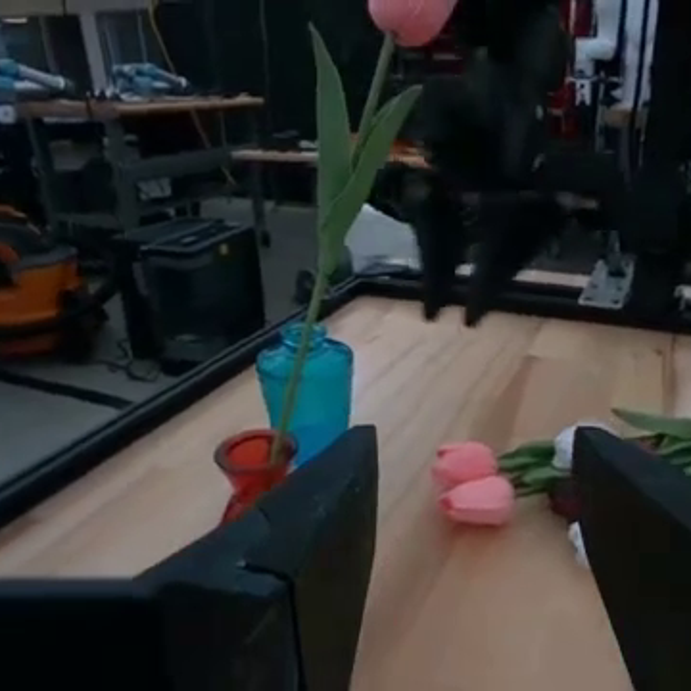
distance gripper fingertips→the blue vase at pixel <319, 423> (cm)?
approx. 35.3 centimeters

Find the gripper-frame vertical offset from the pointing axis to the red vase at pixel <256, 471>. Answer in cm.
8.9 centimeters down

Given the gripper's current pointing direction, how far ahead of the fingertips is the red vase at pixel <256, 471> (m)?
approx. 0.144 meters

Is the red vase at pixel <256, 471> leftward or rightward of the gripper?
left

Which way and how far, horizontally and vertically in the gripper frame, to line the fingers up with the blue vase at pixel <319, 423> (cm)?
9.0 centimeters left / 14.7 centimeters down

